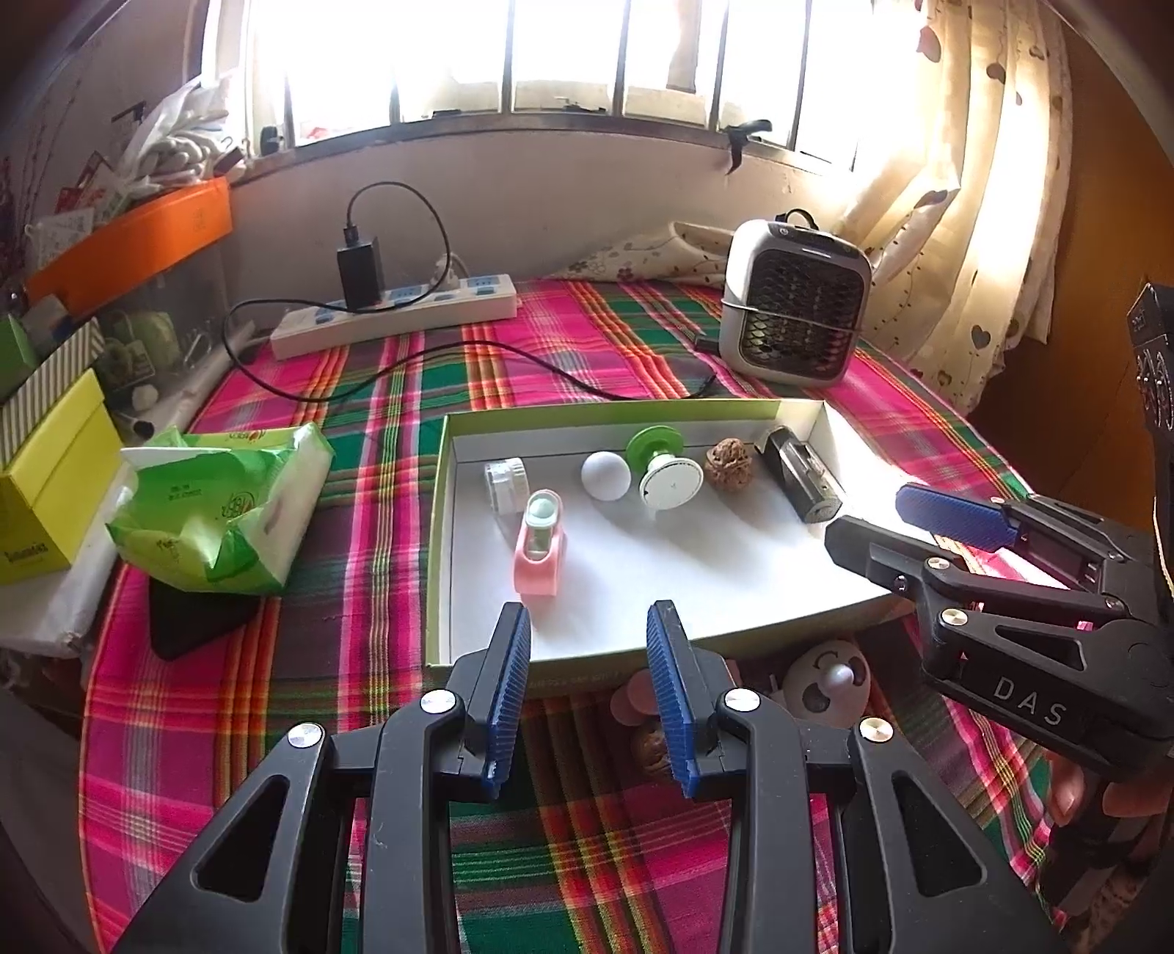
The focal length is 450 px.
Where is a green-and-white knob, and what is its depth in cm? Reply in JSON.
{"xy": [660, 470], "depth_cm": 21.5}
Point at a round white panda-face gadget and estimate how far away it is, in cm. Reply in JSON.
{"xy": [825, 678], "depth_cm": 14.9}
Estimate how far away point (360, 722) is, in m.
0.149
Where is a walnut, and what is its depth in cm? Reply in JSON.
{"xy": [726, 457], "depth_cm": 23.2}
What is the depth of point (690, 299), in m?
0.488
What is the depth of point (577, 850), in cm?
12.3
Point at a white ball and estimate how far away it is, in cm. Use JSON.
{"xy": [604, 476], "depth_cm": 22.8}
